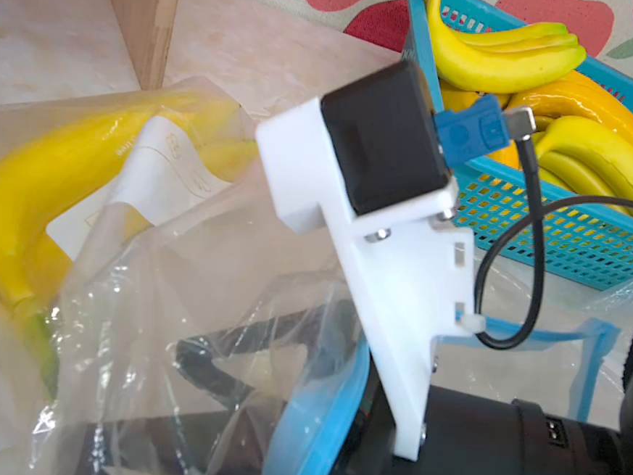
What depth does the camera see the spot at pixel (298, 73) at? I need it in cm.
49.7 centimeters
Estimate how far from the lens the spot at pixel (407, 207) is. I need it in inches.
4.7 inches
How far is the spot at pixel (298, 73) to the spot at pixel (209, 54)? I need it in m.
0.091 meters
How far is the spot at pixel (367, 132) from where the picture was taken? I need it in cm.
12.0 centimeters
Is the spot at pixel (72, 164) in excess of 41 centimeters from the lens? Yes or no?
No
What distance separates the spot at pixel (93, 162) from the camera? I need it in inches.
9.8 inches
